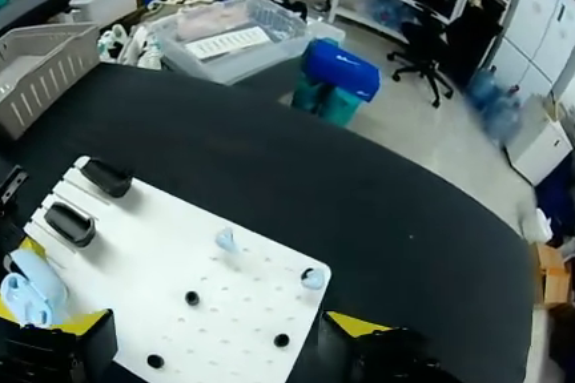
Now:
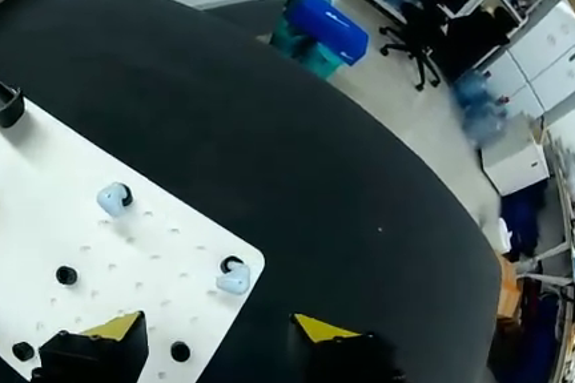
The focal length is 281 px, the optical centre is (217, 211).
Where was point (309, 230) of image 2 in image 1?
[358, 246]
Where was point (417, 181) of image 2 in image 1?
[436, 193]
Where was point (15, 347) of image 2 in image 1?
[149, 359]
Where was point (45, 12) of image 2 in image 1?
[114, 100]
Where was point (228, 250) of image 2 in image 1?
[305, 266]
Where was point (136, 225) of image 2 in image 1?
[239, 259]
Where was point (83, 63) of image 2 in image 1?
[164, 143]
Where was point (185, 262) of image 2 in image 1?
[277, 278]
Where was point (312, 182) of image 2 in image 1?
[354, 211]
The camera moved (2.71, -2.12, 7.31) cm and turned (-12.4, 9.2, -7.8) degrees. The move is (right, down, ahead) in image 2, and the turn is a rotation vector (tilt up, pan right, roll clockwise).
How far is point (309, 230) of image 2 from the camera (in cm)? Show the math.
Same point in image 1: (358, 246)
Lens distortion: too large to triangulate
Depth by eye ~ 20.1 cm
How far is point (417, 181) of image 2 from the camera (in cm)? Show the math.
Same point in image 1: (436, 193)
Lens distortion: too large to triangulate
Depth by eye ~ 24.7 cm
